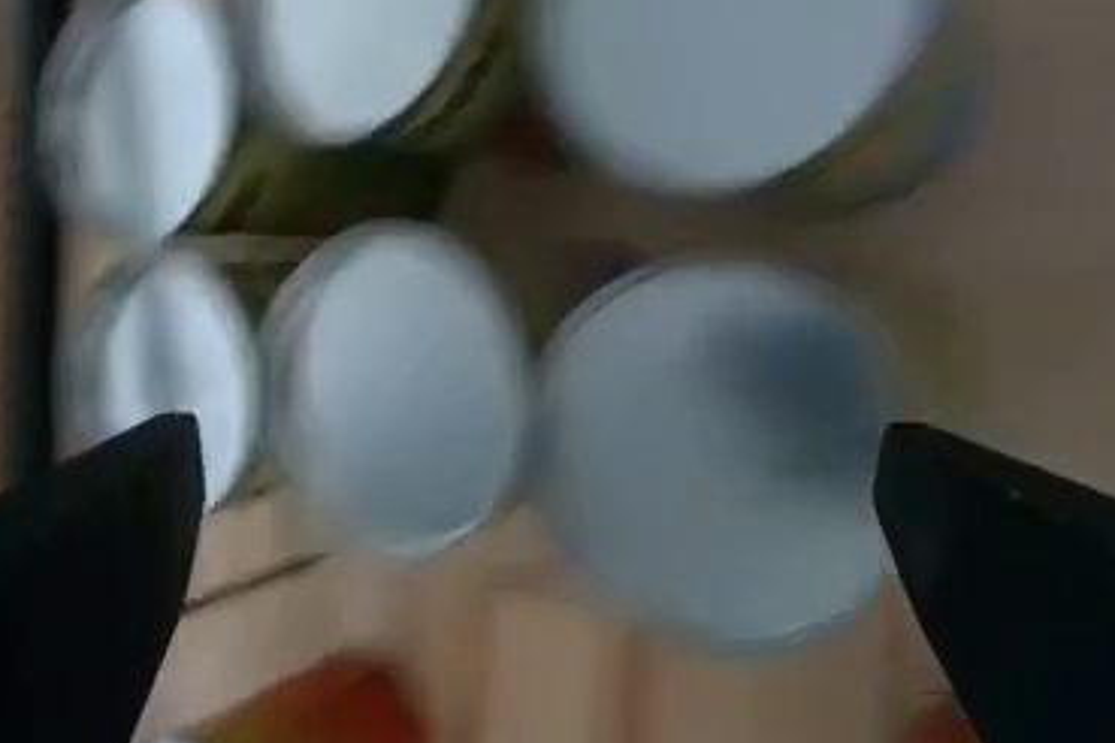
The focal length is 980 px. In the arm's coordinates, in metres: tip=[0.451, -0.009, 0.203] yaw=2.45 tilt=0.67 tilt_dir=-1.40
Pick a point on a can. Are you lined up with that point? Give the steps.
Can: pixel (753, 58)
Spot straight below the gripper: (743, 438)
Gap right in the image ≈ 0.005 m
Gap up in the image ≈ 0.064 m
Image right, in the arm's axes = (cos(yaw), sin(yaw)) = (cos(2.45), sin(2.45)) = (-0.770, 0.638)
Image up, in the arm's axes = (-sin(yaw), cos(yaw)) = (-0.638, -0.770)
Move = gap right * image right + gap up * image up = 0.005 * (-0.770, 0.638) + 0.064 * (-0.638, -0.770) = (-0.045, -0.046) m
Goal = tip + move = (0.451, -0.009) + (-0.045, -0.046) = (0.406, -0.055) m
Length of the move = sqrt((-0.045)^2 + (-0.046)^2) = 0.064 m
Lined up (within 0.02 m)? 0.064 >= 0.02, so no
